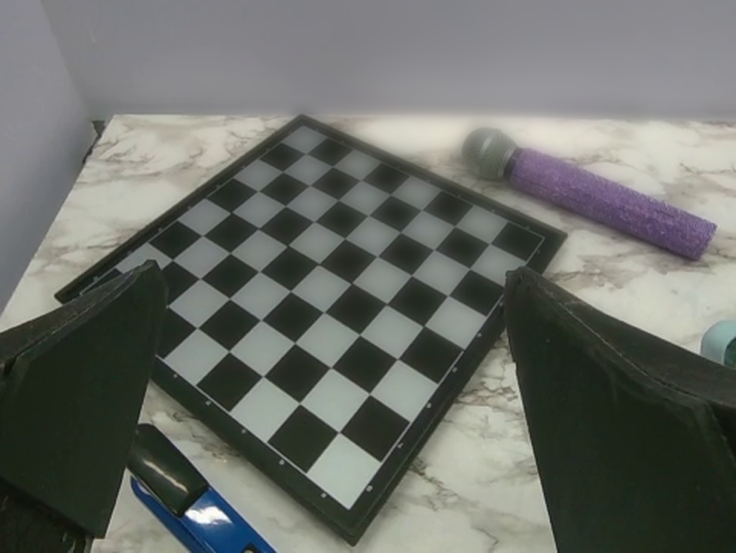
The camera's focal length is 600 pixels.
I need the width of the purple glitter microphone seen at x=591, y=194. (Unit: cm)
Close to 4.0 centimetres.
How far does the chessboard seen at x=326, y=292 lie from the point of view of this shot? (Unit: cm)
The depth is 49.4 centimetres.
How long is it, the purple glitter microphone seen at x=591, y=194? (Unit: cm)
close to 23.8 centimetres
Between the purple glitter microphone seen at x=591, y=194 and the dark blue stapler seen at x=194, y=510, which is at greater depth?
The purple glitter microphone is the more distant one.
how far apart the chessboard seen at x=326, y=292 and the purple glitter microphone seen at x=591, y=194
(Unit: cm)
I'd say 26.5 centimetres.
